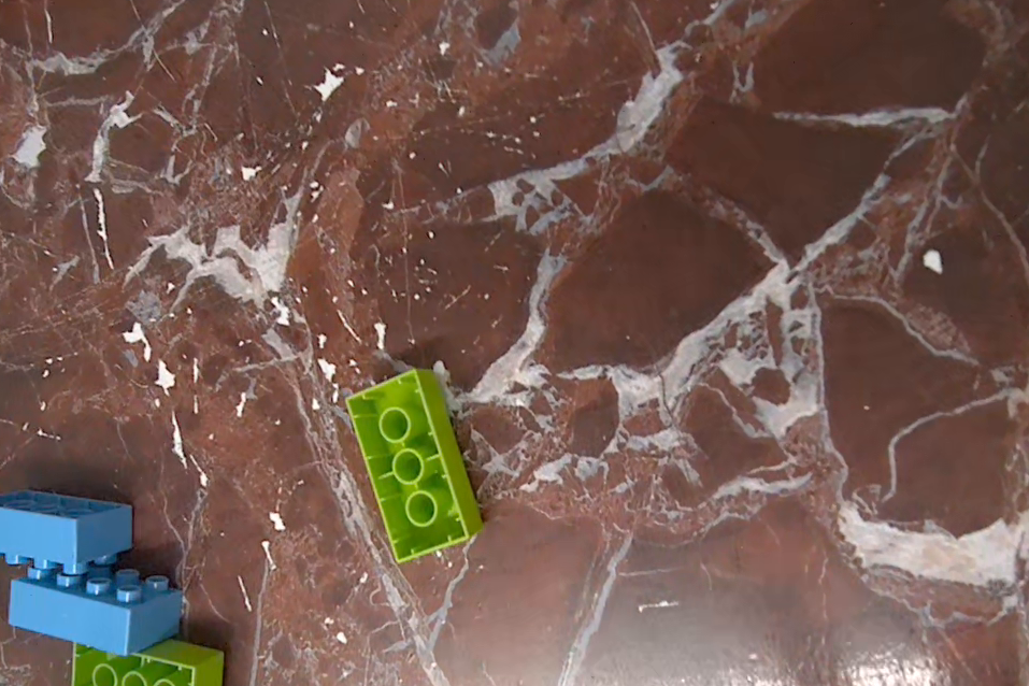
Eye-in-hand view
[request] If the blue lego at pixel x=117, y=612 is nudged a bit to the right in the camera view, does the horizontal gap between it and the green brick at pixel x=397, y=415 shrink?
[reply] yes
[request] Which way in the image would the green brick at pixel x=397, y=415 need to slide to cover the blue lego at pixel x=117, y=612, right or left?
[reply] left
